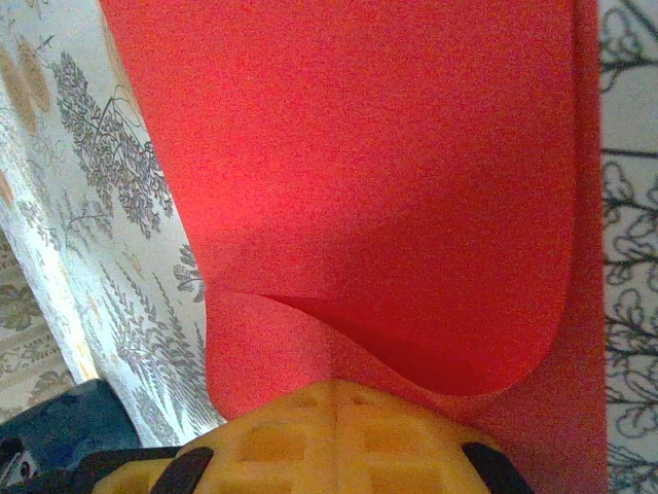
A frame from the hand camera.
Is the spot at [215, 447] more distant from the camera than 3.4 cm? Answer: yes
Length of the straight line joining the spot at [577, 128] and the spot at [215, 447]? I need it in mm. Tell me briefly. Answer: Going straight from the spot at [577, 128] to the spot at [215, 447] covers 66 mm.
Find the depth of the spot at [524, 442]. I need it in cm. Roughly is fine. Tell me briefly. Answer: Along the camera's viewing axis, the spot at [524, 442] is 6 cm out.
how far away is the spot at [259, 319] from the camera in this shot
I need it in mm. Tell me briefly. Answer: The camera sees the spot at [259, 319] at a depth of 106 mm.
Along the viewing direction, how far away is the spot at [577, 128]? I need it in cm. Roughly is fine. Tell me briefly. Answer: The distance between the lens and the spot at [577, 128] is 4 cm.
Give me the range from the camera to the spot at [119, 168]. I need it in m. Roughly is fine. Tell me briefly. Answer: The spot at [119, 168] has a depth from the camera of 0.14 m.
